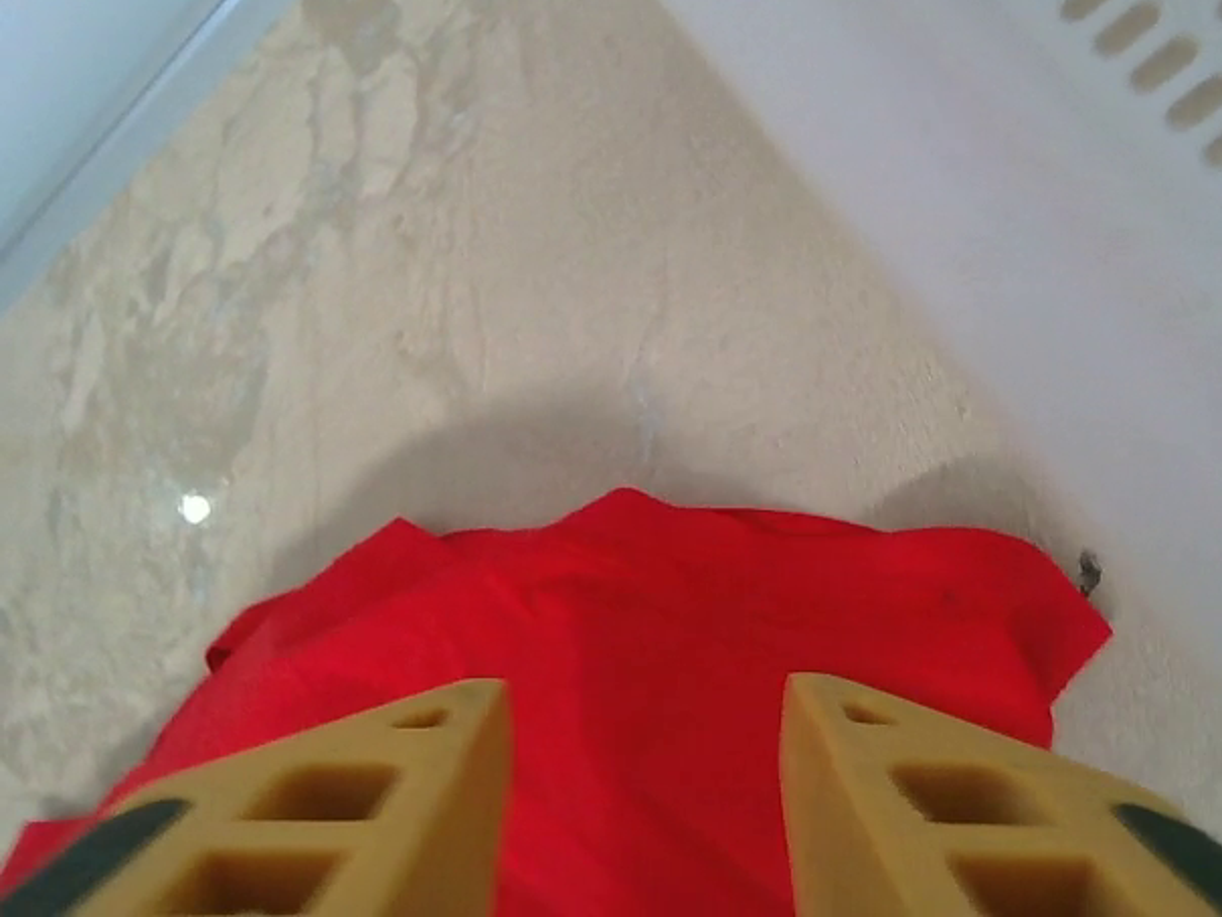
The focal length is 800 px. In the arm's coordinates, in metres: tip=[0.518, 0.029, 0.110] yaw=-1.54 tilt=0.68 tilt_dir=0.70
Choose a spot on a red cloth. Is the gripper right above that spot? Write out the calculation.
Red cloth: pixel (644, 624)
Going straight down, the gripper lands at: (821, 609)
Error right in the picture ~ -0.035 m
Error up in the picture ~ -0.005 m
Picture right, in the arm's axes = (cos(yaw), sin(yaw)) = (cos(-1.54), sin(-1.54)) = (0.031, -1.000)
Picture up, in the arm's axes = (-sin(yaw), cos(yaw)) = (1.000, 0.031)
Move = error right * picture right + error up * picture up = -0.035 * (0.031, -1.000) + (-0.005) * (1.000, 0.031) = (-0.006, 0.035) m
New position = tip + move = (0.518, 0.029) + (-0.006, 0.035) = (0.512, 0.064) m
Distance to move = sqrt((-0.006)**2 + 0.035**2) = 0.036 m
Lined up (within 0.02 m)? 0.036 >= 0.02, so no
